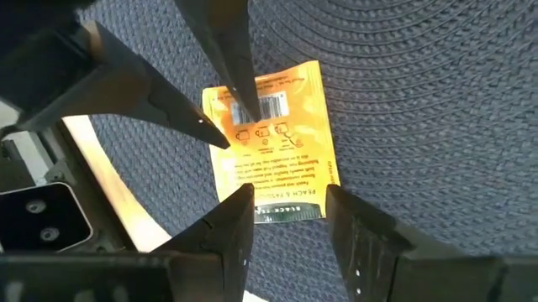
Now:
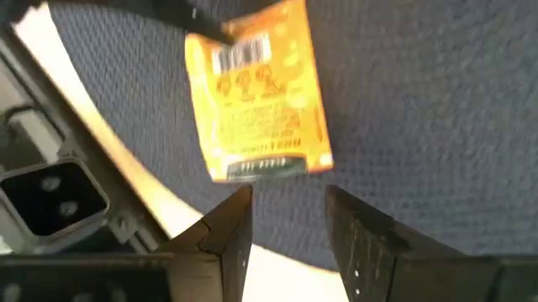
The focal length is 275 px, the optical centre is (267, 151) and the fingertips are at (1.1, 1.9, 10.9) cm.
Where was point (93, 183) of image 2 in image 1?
[80, 208]
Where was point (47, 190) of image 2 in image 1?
[32, 211]
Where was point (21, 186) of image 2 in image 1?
[7, 207]
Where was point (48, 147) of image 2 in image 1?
[38, 168]
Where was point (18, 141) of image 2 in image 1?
[9, 160]
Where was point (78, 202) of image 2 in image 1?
[61, 229]
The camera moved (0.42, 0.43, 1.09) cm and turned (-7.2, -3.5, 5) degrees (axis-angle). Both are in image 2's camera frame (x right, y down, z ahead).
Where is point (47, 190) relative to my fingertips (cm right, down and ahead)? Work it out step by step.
Match in image 1: (32, 211)
Lens distortion: small
Without the rotation = (32, 211) rotated by (7.2, 3.5, -5) degrees = (69, 192)
Disparity in x = 69 − 47 = 22 px
Pixels from centre = 69 − 267 = -198 px
Depth = (focal length × move right − pixels from centre × move ahead) ÷ disparity = (275 × 0.42 − (-198) × 1.09) ÷ 22 = (115.5 − (-215.82)) ÷ 22 = 331.32 ÷ 22 = 15.1 cm
Right of the camera ≈ -12.3 cm
Down from the camera ≈ 2.2 cm
From the fingertips = (right, down, depth) − fingertips = (-12.3, 2.2, 15.1) − (1.1, 1.9, 10.9) = (-13.4, 0.3, 4.2) cm
Between the fingers? no
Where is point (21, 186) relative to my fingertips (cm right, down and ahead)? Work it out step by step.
Match in image 1: (7, 207)
Lens distortion: small
Without the rotation = (7, 207) rotated by (7.2, 3.5, -5) degrees = (46, 190)
Disparity in x = 46 − 21 = 25 px
Pixels from centre = 46 − 267 = -221 px
Depth = (focal length × move right − pixels from centre × move ahead) ÷ disparity = (275 × 0.42 − (-221) × 1.09) ÷ 25 = (115.5 − (-240.89)) ÷ 25 = 356.39 ÷ 25 = 14.3 cm
Right of the camera ≈ -13.0 cm
Down from the camera ≈ 1.9 cm
From the fingertips = (right, down, depth) − fingertips = (-13.0, 1.9, 14.3) − (1.1, 1.9, 10.9) = (-14.1, 0.0, 3.4) cm
Between the fingers? no
